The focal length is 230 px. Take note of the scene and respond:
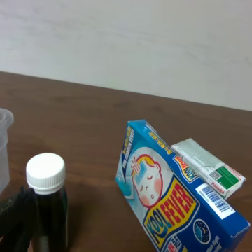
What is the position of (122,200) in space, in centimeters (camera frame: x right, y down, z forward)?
(-0.4, 9.9, 30.5)

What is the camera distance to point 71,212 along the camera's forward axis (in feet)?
0.925

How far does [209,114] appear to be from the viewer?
0.574 m

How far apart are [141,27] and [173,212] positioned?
1.462 ft

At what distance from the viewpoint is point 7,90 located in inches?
20.80

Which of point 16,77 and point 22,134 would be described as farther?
point 16,77

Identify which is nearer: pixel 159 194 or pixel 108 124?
pixel 159 194

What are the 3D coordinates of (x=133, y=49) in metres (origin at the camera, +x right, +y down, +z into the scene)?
(0.020, -0.189, 0.561)

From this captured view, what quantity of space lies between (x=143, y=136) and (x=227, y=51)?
1.388 ft

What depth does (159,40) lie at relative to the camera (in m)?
0.547

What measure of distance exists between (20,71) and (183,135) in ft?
1.451

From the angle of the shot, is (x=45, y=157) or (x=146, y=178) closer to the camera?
(x=45, y=157)

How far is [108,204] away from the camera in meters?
0.297

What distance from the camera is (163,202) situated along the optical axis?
0.234m

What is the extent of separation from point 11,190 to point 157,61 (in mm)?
430

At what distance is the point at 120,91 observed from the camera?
0.616m

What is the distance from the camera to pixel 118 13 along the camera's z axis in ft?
1.713
